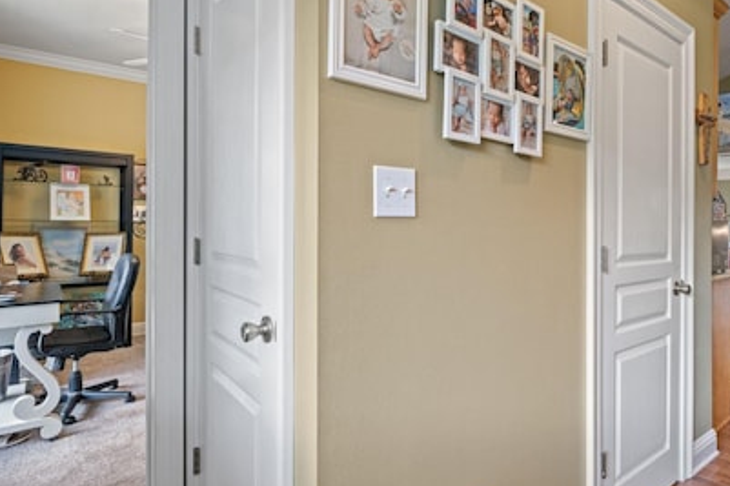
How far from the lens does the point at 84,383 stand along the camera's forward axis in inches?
150

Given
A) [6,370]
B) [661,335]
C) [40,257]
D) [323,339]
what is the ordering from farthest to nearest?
[40,257] → [6,370] → [661,335] → [323,339]

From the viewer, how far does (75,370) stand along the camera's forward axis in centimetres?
339

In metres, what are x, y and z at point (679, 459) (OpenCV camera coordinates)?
(1.44, 0.99, 2.06)

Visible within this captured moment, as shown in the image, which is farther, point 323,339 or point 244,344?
point 244,344

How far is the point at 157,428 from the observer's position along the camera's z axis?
187 centimetres

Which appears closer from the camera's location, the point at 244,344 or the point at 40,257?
the point at 244,344

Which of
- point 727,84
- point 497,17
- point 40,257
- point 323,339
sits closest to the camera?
point 323,339

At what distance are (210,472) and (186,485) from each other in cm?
18

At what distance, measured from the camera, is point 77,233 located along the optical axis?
4.89 metres

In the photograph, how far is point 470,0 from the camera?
1229mm

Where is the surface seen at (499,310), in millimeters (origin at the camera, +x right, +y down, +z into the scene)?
(395, 194, 1370)

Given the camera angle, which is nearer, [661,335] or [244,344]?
[244,344]

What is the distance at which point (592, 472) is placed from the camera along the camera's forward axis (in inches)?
64.6

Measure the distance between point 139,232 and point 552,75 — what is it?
476cm

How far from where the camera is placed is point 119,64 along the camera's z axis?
4.87 m

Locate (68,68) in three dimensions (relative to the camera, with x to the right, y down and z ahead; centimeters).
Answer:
(-257, -156, 473)

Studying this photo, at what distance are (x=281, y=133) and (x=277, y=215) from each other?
19 centimetres

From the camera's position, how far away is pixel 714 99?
2.27 meters

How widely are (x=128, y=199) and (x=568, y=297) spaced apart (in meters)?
4.61

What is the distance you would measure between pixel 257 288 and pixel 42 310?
199cm

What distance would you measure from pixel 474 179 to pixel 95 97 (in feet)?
15.3

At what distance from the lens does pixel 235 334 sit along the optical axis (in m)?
1.54
